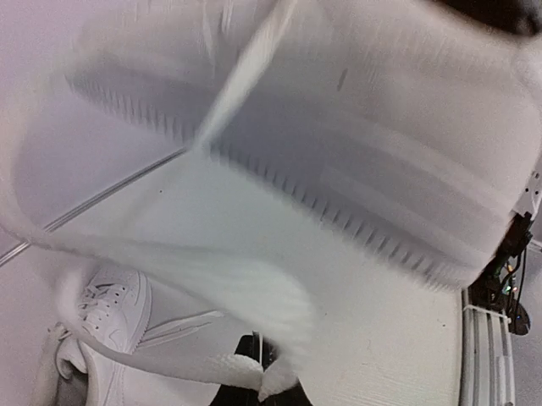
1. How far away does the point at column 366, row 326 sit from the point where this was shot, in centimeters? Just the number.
36
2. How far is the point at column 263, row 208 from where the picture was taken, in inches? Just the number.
23
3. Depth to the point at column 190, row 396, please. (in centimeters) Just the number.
26
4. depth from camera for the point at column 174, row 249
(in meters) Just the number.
0.45
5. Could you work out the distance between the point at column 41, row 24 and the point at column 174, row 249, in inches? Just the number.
18
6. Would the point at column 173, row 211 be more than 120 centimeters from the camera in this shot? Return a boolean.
False
